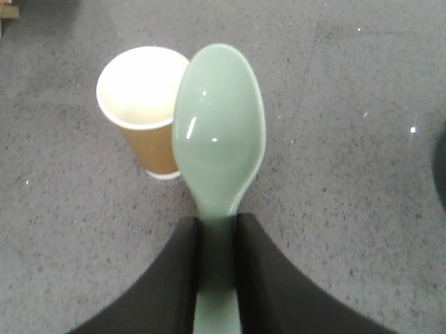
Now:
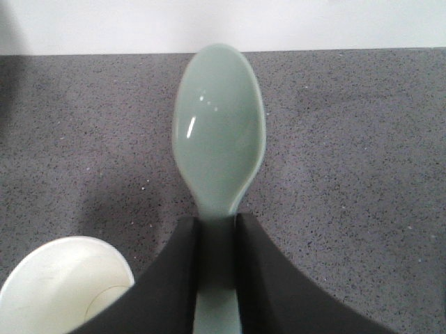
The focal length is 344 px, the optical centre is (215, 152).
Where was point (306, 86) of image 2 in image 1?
[329, 20]
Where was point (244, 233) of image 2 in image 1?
on the gripper
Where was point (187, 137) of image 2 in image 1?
moved
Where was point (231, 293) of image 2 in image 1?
moved
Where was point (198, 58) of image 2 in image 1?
moved
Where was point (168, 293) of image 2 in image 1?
on the gripper
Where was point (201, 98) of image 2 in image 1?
moved
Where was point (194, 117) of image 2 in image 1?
moved
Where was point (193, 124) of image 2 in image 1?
moved
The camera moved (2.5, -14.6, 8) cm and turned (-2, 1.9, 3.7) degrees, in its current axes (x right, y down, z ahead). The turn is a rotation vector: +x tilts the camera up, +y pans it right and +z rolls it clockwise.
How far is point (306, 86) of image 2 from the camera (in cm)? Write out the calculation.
In image 1: (329, 20)
Lens distortion: small
Without the rotation = (329, 20) rotated by (2, -1.9, -3.7) degrees = (309, 1)
Disparity in y = 1 - 86 = -85 px
Pixels from centre = 1 - 152 = -151 px
Depth = (focal length * move down - pixels from centre * move ahead) / disparity = (344 * (-14.6) - (-151) * 8) / (-85) = (-5022.4 - (-1208)) / (-85) = -3814.4 / (-85) = 44.9 cm
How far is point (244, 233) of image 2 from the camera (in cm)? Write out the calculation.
In image 1: it moves with the camera, so can't triangulate
Depth by eye: about 10.1 cm
